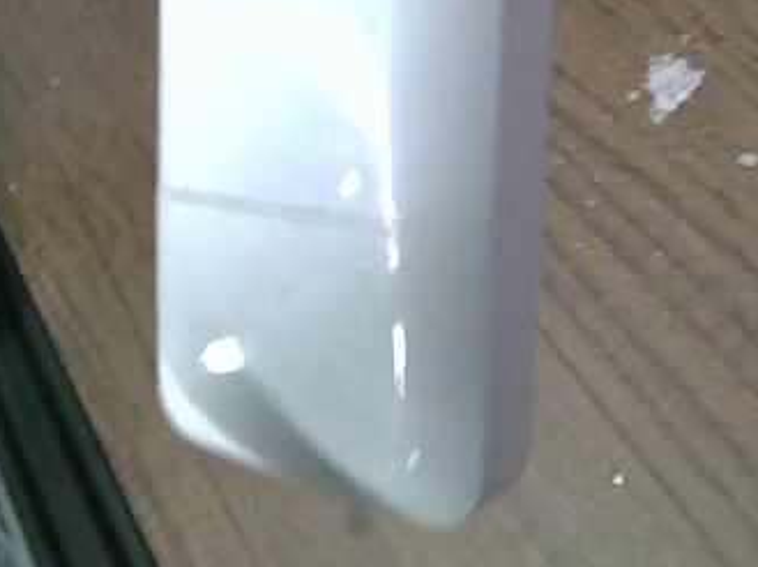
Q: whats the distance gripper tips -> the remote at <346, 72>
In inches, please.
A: 1.8 in
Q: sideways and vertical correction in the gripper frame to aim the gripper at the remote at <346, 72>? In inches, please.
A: 0.3 in to the left, then 1.5 in up
